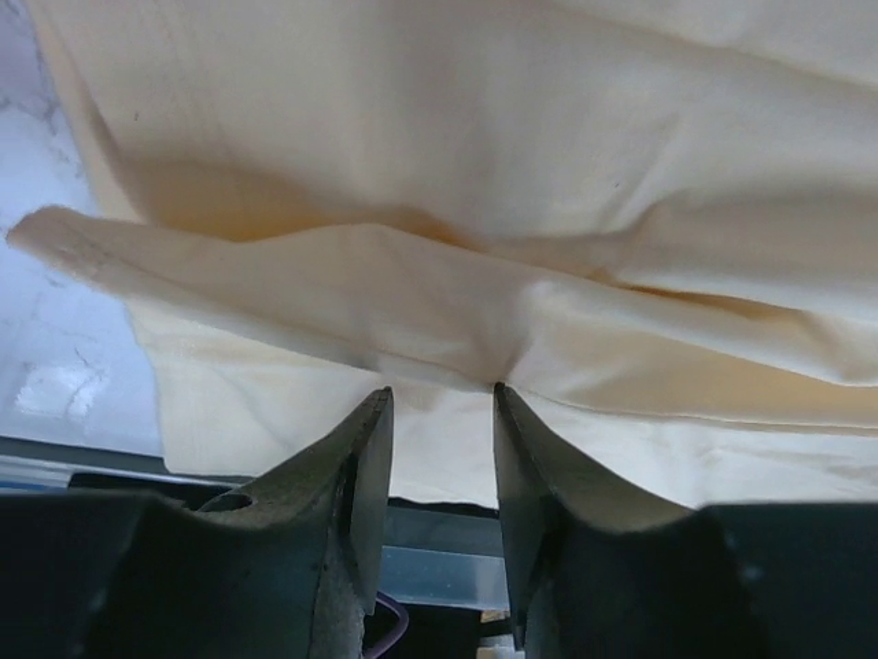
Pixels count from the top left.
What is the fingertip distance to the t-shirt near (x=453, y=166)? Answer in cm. Approximately 6.5 cm.
